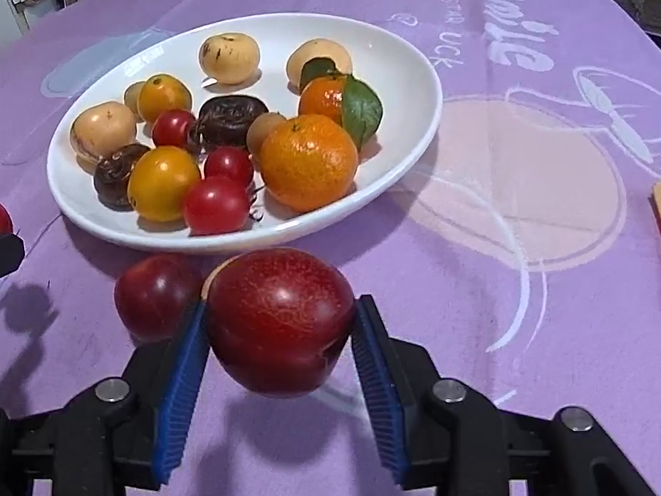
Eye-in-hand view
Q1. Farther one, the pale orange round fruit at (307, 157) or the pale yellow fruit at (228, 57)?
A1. The farther one is the pale yellow fruit.

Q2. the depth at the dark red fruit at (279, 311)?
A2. That's 10.1 centimetres.

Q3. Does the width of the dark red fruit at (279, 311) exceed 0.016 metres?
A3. Yes.

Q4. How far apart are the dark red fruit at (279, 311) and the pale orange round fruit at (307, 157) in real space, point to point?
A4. I'd say 10.9 centimetres.

